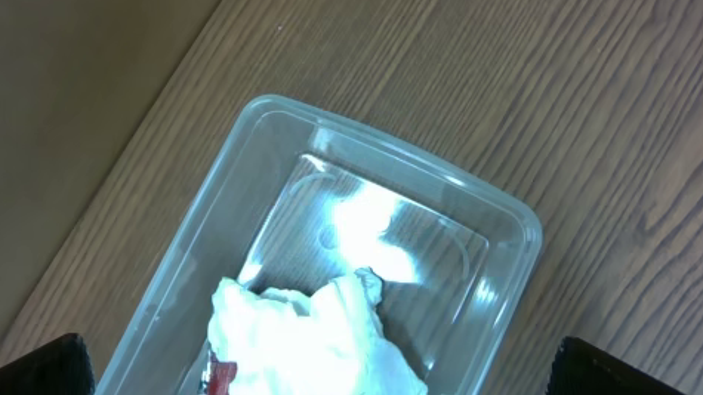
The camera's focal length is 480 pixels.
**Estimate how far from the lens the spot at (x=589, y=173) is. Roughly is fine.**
about 35cm

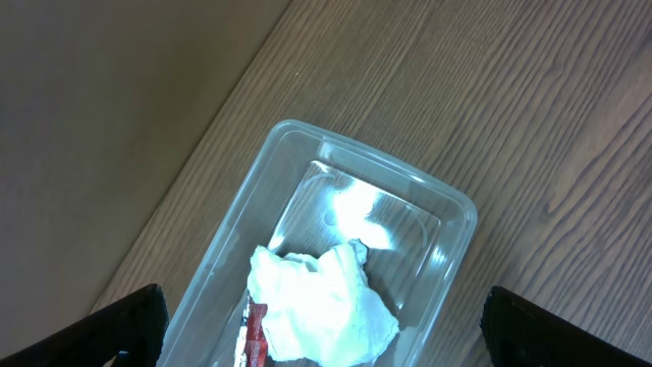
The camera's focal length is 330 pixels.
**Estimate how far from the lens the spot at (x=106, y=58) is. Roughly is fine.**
about 28cm

